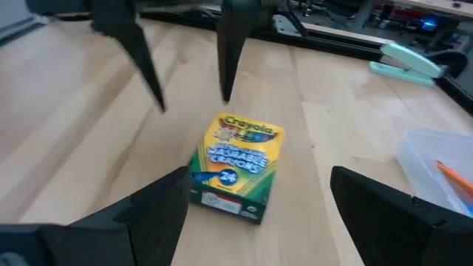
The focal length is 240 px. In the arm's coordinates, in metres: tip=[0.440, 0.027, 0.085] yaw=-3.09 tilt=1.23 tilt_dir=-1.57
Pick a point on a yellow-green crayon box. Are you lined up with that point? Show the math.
Yellow-green crayon box: pixel (236, 166)
Going straight down, the gripper lands at: (233, 260)
Gap right in the image ~ -0.002 m
Gap up in the image ~ 0.061 m
Image right, in the arm's axes = (cos(yaw), sin(yaw)) = (cos(-3.09), sin(-3.09)) = (-0.999, -0.052)
Image up, in the arm's axes = (-sin(yaw), cos(yaw)) = (0.052, -0.999)
Move = gap right * image right + gap up * image up = -0.002 * (-0.999, -0.052) + 0.061 * (0.052, -0.999) = (0.005, -0.061) m
New position = tip + move = (0.440, 0.027) + (0.005, -0.061) = (0.445, -0.034) m
Distance to move = sqrt(0.005**2 + (-0.061)**2) = 0.061 m
Lined up (within 0.02 m)? 0.061 >= 0.02, so no
